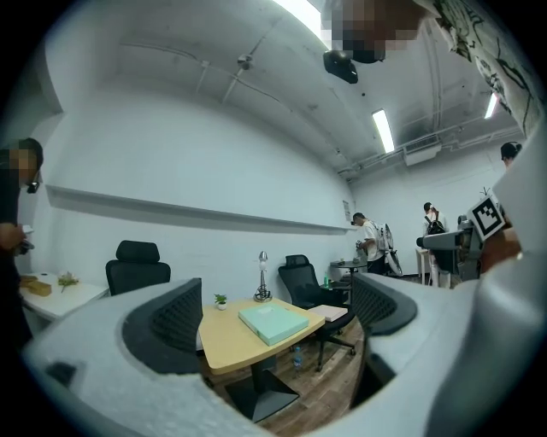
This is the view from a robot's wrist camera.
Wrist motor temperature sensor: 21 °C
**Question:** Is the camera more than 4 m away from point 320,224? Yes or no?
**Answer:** no

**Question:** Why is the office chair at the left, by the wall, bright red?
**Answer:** That office chair isn't red; it's black.

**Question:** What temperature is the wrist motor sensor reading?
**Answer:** 21 °C

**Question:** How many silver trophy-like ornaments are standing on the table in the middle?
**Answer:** There is one silver trophy-like ornament on the table.

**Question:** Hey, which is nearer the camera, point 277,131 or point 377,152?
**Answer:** Should be point 277,131.

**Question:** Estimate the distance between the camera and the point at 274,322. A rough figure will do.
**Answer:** About 0.5 m from the camera.

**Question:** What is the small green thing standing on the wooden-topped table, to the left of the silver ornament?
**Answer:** A small potted plant

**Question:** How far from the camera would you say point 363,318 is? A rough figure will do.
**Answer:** Approximately 0.1 m.

